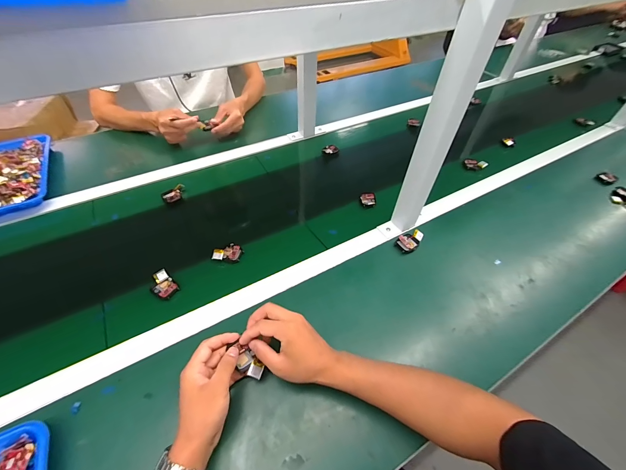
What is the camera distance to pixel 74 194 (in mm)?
647

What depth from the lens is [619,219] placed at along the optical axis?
63.3 centimetres

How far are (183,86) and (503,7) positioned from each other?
90.8 centimetres

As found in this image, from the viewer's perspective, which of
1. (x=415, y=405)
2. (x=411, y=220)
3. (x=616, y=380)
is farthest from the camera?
(x=616, y=380)

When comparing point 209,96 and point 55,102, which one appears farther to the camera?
point 55,102

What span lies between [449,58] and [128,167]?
761 millimetres

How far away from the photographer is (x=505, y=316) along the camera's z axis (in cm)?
49.0

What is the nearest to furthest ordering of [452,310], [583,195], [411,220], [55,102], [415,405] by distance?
[415,405]
[452,310]
[411,220]
[583,195]
[55,102]

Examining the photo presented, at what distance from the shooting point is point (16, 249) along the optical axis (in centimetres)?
54.4

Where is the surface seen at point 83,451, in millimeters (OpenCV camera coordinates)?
(-288, 271, 350)

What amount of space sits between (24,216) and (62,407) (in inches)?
17.46

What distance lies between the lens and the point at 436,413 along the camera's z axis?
33.6 centimetres

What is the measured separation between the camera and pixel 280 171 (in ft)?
3.746

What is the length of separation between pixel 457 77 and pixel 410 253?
31.1 cm

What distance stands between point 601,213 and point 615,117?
16.74 inches

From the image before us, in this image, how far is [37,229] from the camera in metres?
0.573

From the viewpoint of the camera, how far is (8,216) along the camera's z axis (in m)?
0.593

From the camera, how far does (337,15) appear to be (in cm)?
28.1

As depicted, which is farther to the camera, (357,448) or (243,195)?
(243,195)

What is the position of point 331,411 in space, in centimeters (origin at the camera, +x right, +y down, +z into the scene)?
(2.5, 24.6, 39.1)

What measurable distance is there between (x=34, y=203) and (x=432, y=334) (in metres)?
0.853

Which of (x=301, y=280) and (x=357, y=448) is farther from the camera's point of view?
(x=301, y=280)

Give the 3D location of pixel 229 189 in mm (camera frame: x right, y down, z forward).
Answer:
(-333, -178, 1109)
